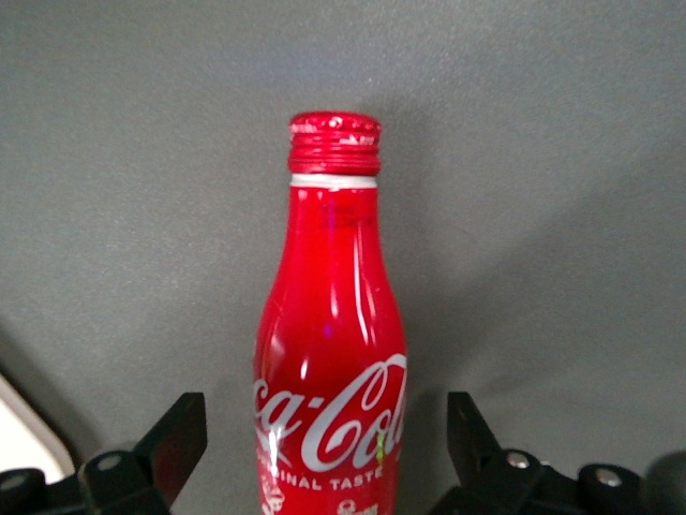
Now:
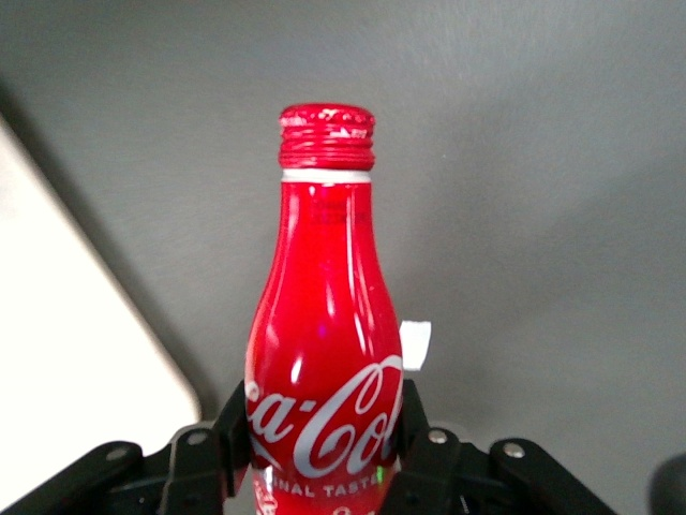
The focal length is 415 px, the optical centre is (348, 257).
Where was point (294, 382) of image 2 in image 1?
moved
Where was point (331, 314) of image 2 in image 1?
moved
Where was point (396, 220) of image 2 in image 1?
hidden
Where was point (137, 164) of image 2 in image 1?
out of view
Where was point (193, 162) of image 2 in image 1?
[12, 119]
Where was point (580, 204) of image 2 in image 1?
[582, 131]
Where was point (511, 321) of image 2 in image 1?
[493, 315]
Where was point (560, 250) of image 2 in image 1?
[557, 204]
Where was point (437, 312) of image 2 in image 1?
hidden
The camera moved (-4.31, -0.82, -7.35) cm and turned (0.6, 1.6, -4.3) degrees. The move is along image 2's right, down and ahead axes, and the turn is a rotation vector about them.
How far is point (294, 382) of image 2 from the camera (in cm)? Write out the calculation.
In image 1: it moved, so can't triangulate
Depth ≈ 10.6 cm
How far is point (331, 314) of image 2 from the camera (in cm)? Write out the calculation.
In image 1: it moved, so can't triangulate
Depth ≈ 10.7 cm
